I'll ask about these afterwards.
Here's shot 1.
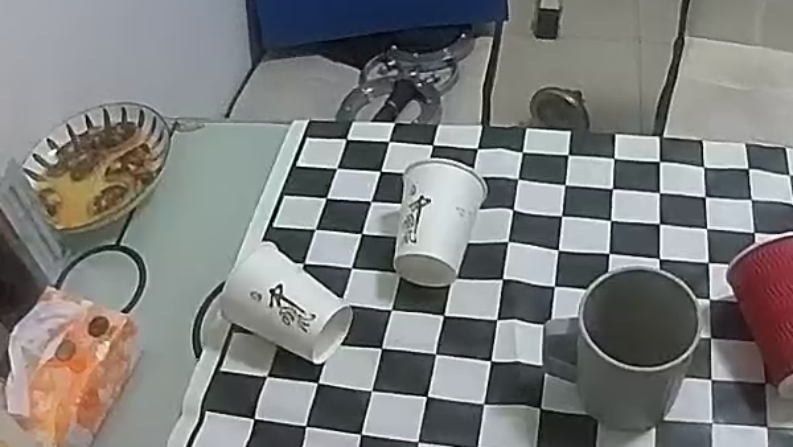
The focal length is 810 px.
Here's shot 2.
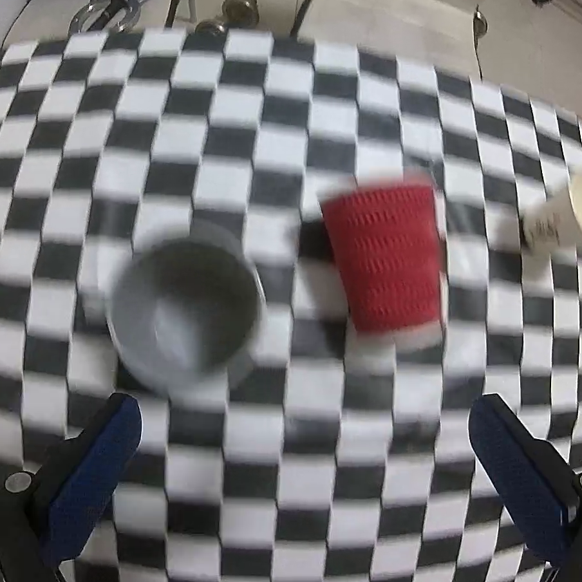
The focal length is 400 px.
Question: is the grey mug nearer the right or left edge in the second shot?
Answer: left

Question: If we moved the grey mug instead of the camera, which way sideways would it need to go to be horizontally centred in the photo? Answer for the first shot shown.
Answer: left

